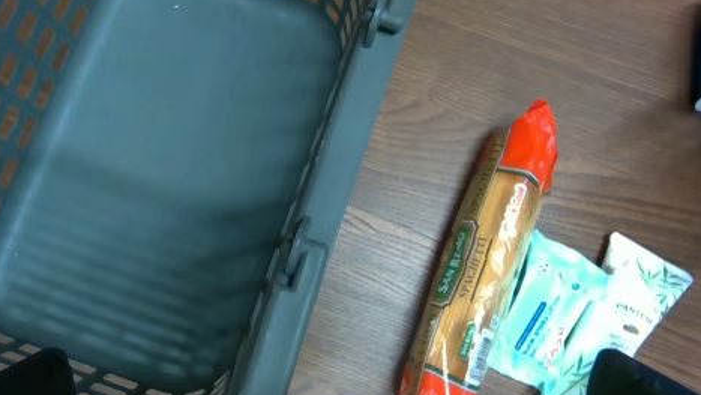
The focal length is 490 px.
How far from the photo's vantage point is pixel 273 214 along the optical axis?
0.428 m

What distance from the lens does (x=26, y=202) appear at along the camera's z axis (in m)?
0.405

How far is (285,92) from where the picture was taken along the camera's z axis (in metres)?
0.446

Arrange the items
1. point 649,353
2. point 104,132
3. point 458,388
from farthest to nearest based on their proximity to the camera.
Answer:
point 649,353 > point 104,132 > point 458,388

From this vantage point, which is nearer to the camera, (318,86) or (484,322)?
(484,322)

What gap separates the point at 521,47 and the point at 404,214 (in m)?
0.211

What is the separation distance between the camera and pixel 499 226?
40.9 cm

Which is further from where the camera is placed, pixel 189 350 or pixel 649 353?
pixel 649 353

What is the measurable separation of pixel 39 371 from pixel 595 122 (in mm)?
523

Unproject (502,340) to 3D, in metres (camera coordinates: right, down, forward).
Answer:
(0.130, 0.123, 0.424)

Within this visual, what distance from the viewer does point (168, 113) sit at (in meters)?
0.432

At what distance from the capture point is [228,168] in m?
0.429

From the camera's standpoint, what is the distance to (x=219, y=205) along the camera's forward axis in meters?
0.423

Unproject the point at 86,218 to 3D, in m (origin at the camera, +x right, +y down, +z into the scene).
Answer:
(-0.230, 0.018, 0.410)

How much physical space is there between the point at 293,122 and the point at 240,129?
0.157 ft

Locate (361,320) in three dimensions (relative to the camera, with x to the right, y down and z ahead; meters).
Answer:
(0.009, 0.112, 0.443)

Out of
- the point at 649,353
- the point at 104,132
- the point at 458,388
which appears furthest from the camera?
the point at 649,353

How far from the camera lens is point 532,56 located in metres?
0.504

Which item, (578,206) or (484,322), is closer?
(484,322)

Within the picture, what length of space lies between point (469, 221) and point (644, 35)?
0.977 ft

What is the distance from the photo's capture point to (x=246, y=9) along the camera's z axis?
45.5 centimetres

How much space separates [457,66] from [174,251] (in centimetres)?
32.2

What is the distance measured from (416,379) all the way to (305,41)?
1.023 feet
